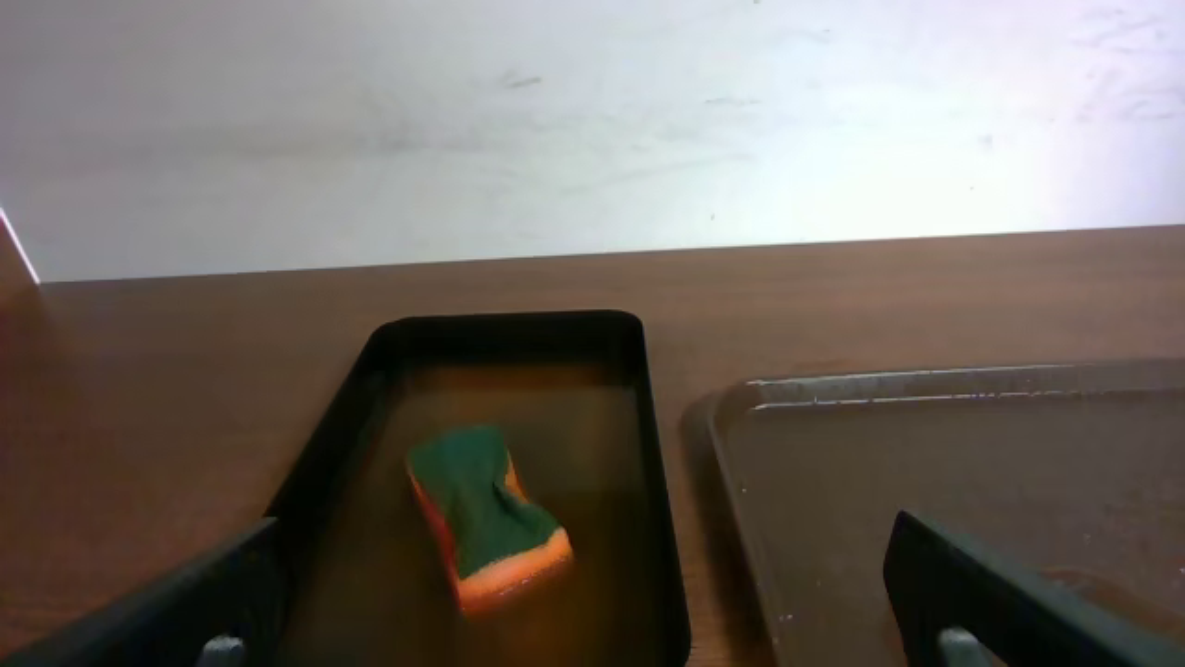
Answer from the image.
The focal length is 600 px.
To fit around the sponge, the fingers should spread 4.8 centimeters.
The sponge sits 26.8 centimeters from the camera.
